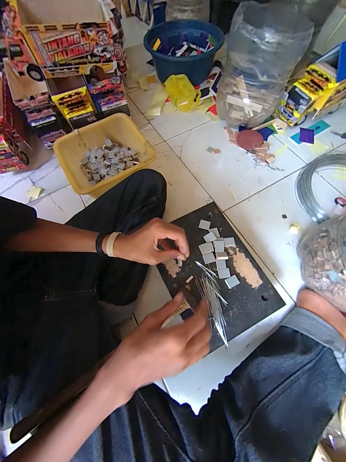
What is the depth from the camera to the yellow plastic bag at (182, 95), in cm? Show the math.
Edges: (168, 77), (195, 109)
Physical size across the line of sight ≈ 18.3 cm
Apparent size = √((195 − 168)² + (109 − 77)²) = 42 px
Focal length ≈ 170 px
Distance from the camera = focal length × physical size ÷ apparent size = 170 × 18.3 ÷ 42 = 74.1 cm
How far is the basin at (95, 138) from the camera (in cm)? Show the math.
Edges: (65, 176), (140, 131)
Physical size across the line of sight ≈ 30.9 cm
Apparent size = √((140 − 65)² + (176 − 131)²) = 87 px
Distance from the camera = focal length × physical size ÷ apparent size = 170 × 30.9 ÷ 87 = 60.4 cm
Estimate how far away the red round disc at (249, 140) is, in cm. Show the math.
Edges: (236, 140), (263, 140)
Physical size across the line of sight ≈ 10.7 cm
Apparent size = 263 − 236 = 27 px
Distance from the camera = focal length × physical size ÷ apparent size = 170 × 10.7 ÷ 27 = 67.4 cm
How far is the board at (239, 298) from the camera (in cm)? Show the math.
Edges: (172, 221), (248, 329)
Physical size across the line of sight ≈ 29.0 cm
Apparent size = √((248 − 172)² + (329 − 221)²) = 132 px
Distance from the camera = focal length × physical size ÷ apparent size = 170 × 29.0 ÷ 132 = 37.3 cm
